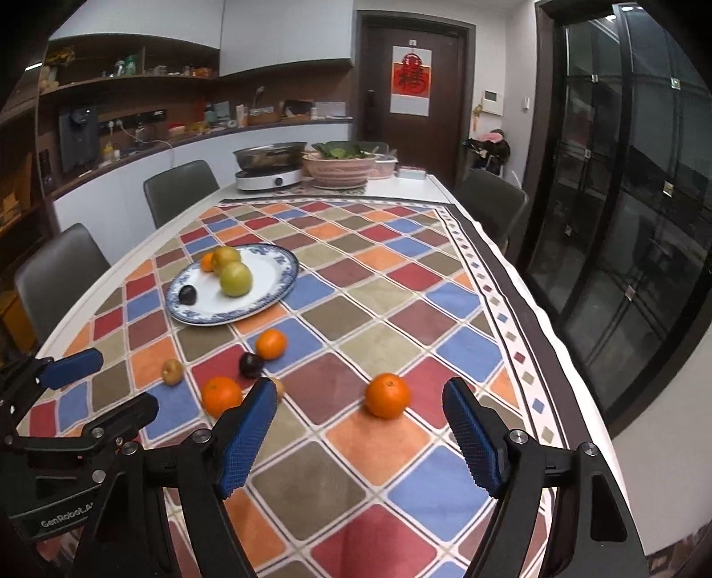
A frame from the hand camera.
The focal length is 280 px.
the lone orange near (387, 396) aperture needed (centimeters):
4.0
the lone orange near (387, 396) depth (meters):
0.220
